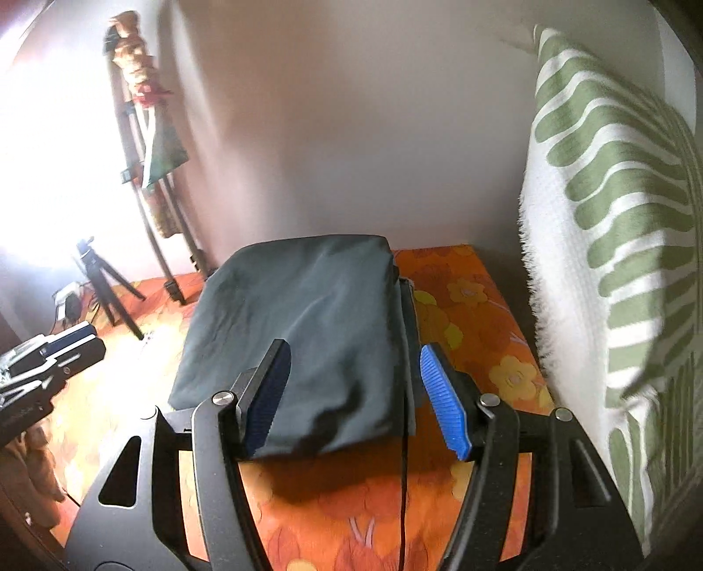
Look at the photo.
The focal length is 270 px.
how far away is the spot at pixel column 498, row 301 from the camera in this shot Its depth is about 37.7 centimeters.
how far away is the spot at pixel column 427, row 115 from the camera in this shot Its depth is about 33.9 centimeters.
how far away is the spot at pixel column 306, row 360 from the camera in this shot Its depth is about 23.7 centimeters.
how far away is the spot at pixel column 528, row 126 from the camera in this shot Its depth is about 33.1 centimeters.
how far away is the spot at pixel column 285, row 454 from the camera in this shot Its depth is about 19.1 centimeters.
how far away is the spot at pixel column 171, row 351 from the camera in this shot Its depth is about 34.8 centimeters.
